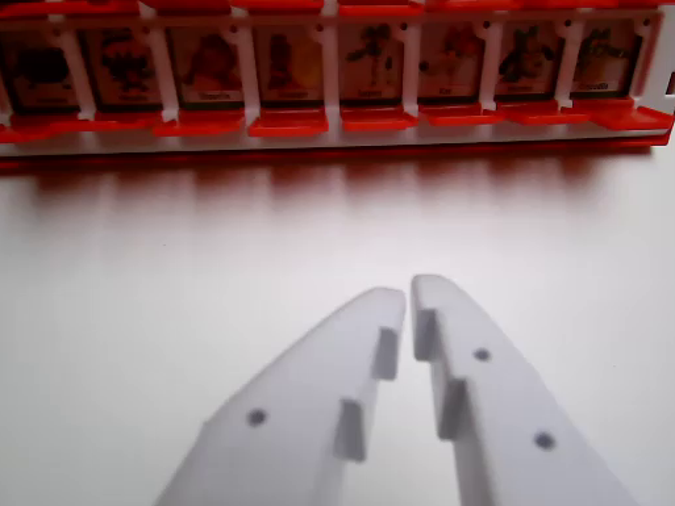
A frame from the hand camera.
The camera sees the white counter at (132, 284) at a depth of one hundred eighty-three millimetres.
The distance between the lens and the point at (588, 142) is one hundred ninety-six millimetres.
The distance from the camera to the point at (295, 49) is one hundred seventy-four millimetres.
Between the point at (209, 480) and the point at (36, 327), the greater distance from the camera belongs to the point at (36, 327).
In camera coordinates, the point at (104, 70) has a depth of one hundred seventy-six millimetres.
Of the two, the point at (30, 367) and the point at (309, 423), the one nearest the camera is the point at (309, 423).
